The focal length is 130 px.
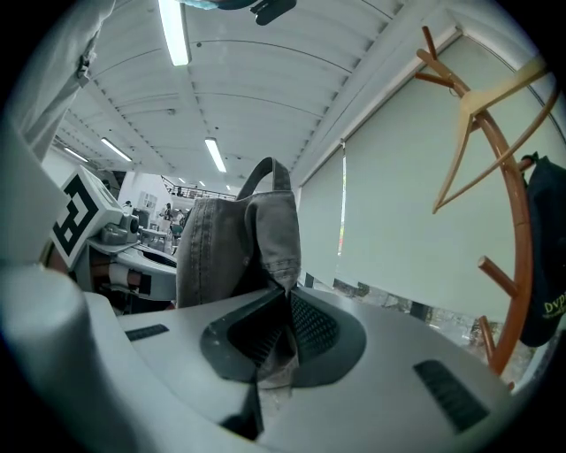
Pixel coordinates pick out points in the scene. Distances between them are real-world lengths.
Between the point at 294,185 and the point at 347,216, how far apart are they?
2.347 metres

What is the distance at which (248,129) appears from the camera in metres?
2.033

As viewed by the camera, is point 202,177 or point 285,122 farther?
point 202,177

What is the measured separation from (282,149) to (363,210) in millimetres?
2084

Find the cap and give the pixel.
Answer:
(236, 249)

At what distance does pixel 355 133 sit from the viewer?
1.361 metres

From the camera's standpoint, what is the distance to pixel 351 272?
3.772 feet

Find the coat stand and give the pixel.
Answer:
(516,233)

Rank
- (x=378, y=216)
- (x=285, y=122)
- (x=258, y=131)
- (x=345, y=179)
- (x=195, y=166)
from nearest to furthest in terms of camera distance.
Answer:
(x=378, y=216) → (x=345, y=179) → (x=285, y=122) → (x=258, y=131) → (x=195, y=166)

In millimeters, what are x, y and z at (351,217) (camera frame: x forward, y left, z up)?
(1299, -671, 38)

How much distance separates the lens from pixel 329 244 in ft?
5.373

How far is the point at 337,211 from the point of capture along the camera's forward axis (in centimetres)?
159.5

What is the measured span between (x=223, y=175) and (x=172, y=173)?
200.3 cm

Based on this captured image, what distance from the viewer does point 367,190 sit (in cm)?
111.5

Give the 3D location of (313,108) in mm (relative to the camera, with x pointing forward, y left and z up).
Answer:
(1487, -367, 1538)

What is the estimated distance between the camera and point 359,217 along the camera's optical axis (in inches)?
46.50

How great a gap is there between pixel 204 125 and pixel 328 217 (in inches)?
105.12

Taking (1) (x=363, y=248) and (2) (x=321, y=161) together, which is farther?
(2) (x=321, y=161)

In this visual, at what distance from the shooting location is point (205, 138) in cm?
184.4
